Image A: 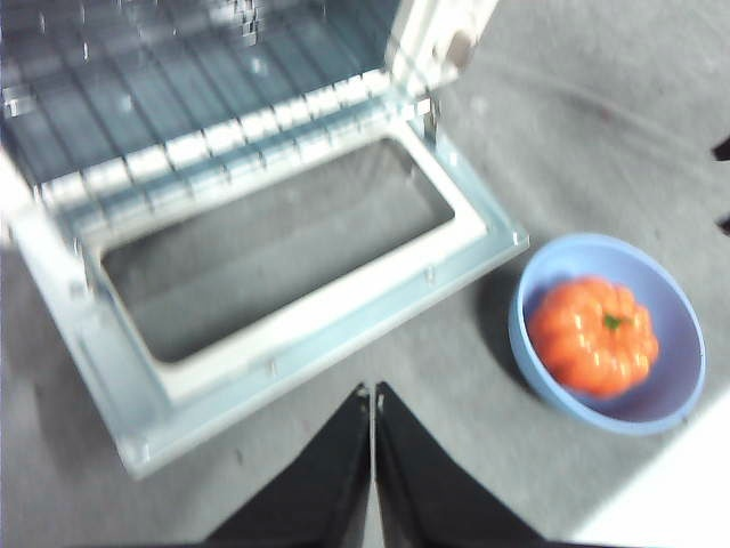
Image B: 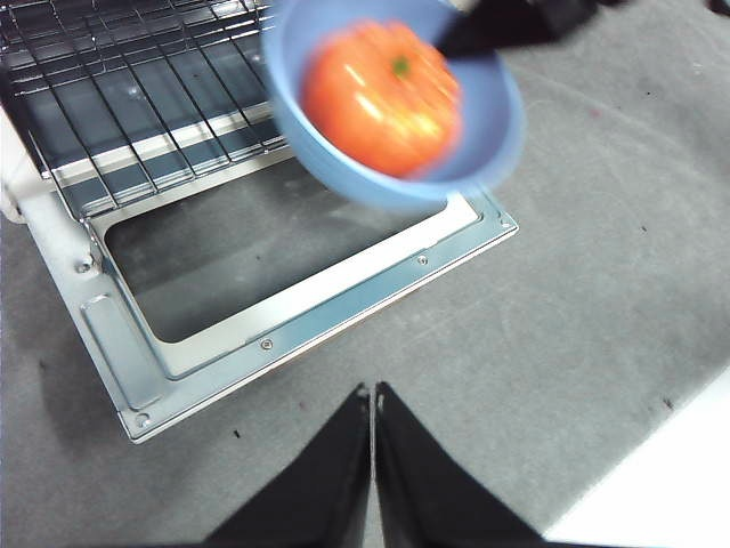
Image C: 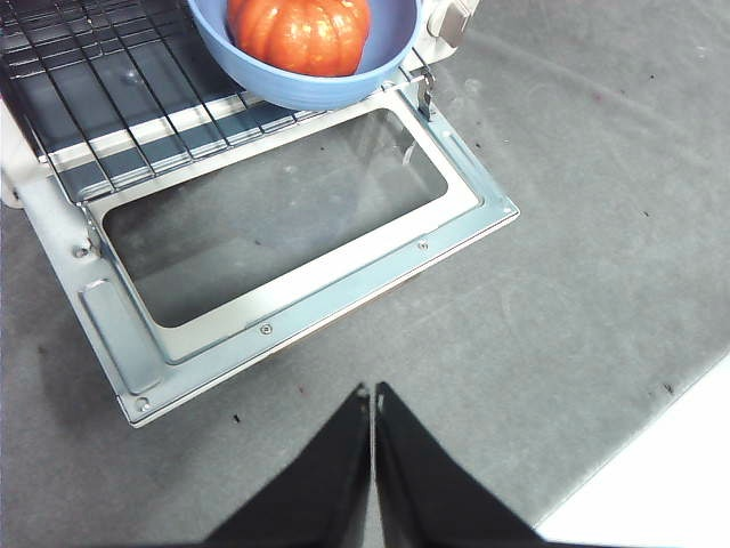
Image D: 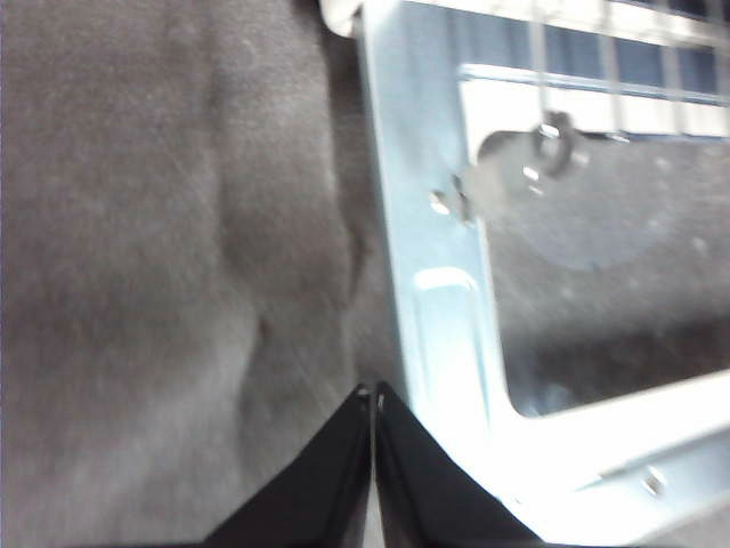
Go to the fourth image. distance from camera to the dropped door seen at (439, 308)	144 mm
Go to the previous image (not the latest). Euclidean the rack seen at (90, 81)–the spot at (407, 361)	288 mm
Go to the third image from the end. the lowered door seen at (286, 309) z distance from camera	324 mm
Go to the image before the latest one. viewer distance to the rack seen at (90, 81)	350 mm
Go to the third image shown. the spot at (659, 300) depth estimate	438 mm
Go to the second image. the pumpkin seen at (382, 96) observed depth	255 mm
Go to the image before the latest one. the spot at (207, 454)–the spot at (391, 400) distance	242 mm
